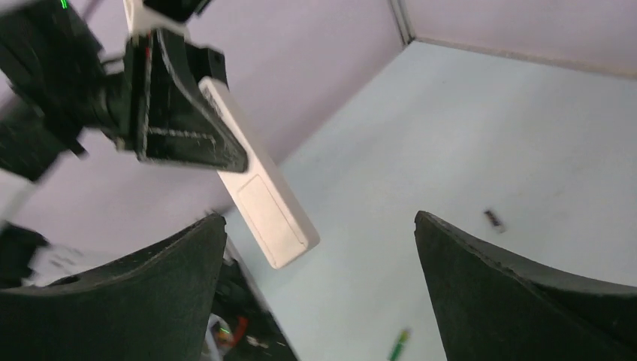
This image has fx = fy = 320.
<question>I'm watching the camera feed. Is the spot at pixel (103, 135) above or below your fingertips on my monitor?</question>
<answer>above</answer>
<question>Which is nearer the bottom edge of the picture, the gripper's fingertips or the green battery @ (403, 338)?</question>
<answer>the green battery @ (403, 338)</answer>
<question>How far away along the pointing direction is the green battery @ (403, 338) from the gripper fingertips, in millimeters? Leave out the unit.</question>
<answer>36</answer>
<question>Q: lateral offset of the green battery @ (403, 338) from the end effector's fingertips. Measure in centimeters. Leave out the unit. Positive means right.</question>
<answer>11.8</answer>
